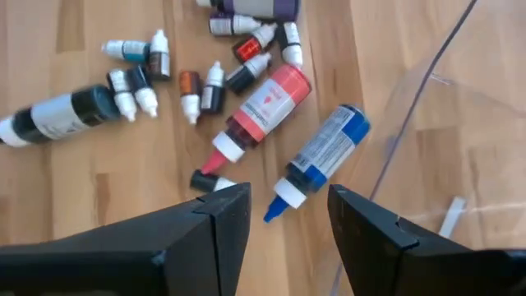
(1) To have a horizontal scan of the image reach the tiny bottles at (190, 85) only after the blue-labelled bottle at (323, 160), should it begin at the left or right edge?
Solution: right
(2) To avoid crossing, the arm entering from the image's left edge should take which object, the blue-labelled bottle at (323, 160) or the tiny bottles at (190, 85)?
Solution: the tiny bottles
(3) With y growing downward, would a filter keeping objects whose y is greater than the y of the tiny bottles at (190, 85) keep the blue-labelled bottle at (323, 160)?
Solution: yes
